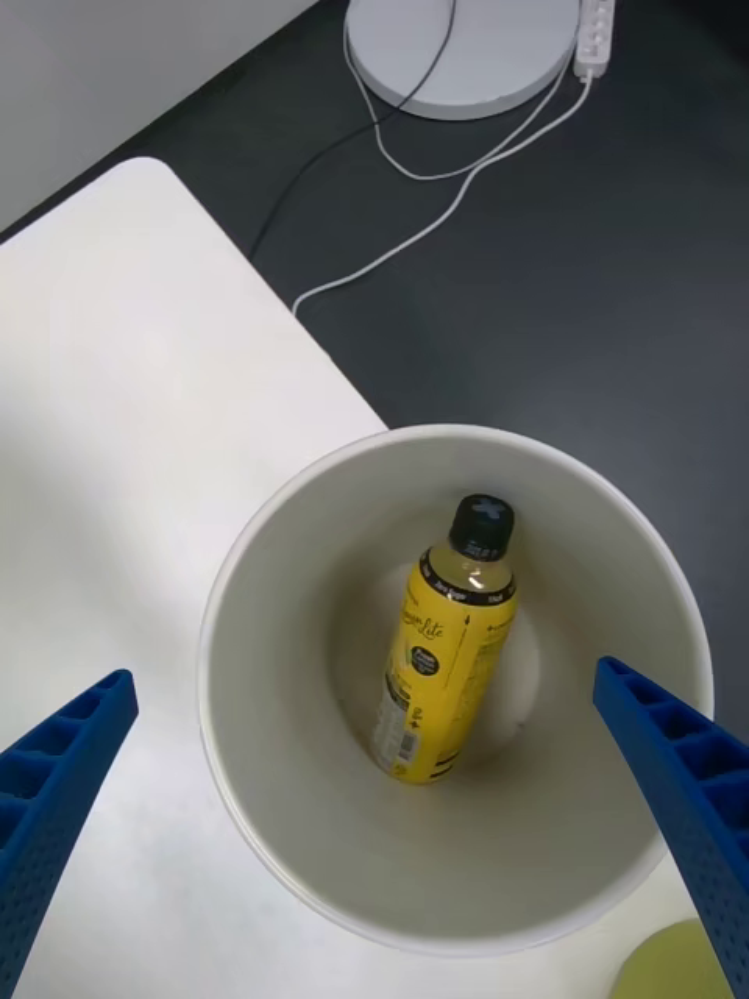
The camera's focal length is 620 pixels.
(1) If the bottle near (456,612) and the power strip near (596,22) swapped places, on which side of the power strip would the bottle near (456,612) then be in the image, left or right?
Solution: right
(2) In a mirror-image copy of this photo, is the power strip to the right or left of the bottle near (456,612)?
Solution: left
